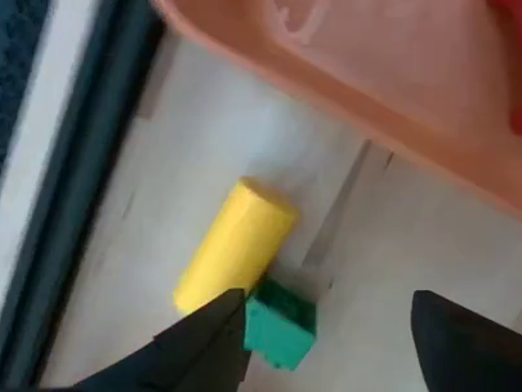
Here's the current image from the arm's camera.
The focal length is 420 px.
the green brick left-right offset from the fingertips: 0.016m left.
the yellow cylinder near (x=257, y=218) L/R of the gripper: Left.
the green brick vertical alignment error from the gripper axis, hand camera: 0.042m down.
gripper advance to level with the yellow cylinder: 0.062m.
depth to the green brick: 0.175m.
